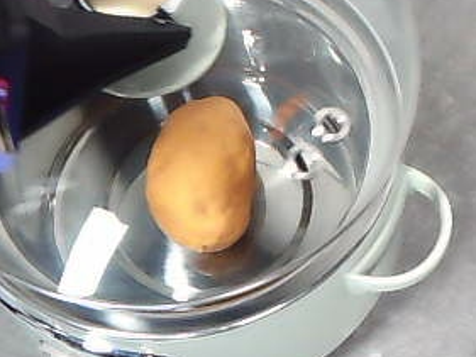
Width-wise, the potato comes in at 6.1 centimetres.
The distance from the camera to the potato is 42.3 centimetres.
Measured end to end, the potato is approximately 9.0 centimetres.
